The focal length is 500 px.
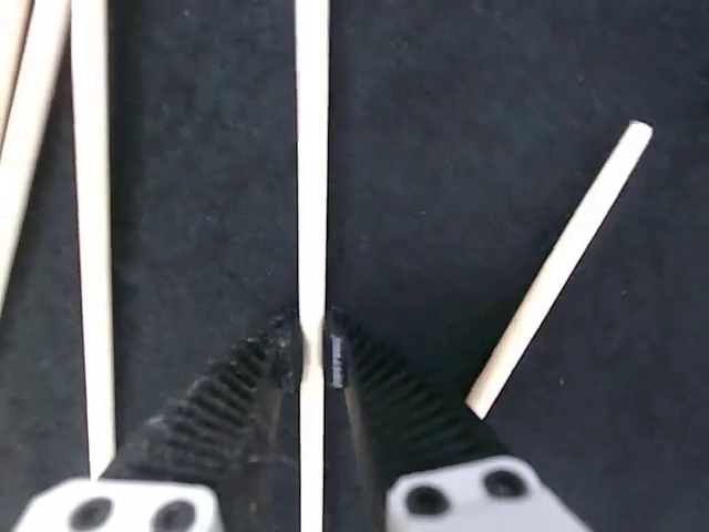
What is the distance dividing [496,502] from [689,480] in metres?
0.12

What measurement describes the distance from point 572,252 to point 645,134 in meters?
0.03

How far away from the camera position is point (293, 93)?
4.21 inches

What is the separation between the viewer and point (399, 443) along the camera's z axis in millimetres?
87

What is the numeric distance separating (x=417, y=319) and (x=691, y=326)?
0.236 feet

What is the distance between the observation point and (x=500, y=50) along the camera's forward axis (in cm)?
10.5

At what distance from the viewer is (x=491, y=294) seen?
0.12m

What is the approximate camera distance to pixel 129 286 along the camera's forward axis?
12.2 cm

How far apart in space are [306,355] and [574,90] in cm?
8.6

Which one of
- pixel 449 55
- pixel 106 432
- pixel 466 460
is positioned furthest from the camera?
pixel 106 432

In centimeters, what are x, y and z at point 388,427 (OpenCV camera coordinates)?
(0.7, 3.0, 9.1)

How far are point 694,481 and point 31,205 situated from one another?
198 mm

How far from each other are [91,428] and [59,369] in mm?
18

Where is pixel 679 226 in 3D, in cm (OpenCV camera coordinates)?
(7.9, -0.8, 12.0)

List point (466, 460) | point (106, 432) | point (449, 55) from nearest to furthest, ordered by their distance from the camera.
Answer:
1. point (466, 460)
2. point (449, 55)
3. point (106, 432)

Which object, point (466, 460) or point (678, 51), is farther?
point (678, 51)

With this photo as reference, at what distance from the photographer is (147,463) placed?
8.3 cm

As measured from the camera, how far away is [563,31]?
10.4cm

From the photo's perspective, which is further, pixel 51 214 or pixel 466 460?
pixel 51 214

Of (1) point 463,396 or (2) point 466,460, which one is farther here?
(1) point 463,396

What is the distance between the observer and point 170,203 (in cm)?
11.4

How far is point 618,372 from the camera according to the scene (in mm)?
136

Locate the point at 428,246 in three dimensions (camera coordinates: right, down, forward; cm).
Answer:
(1.9, -0.3, 12.0)
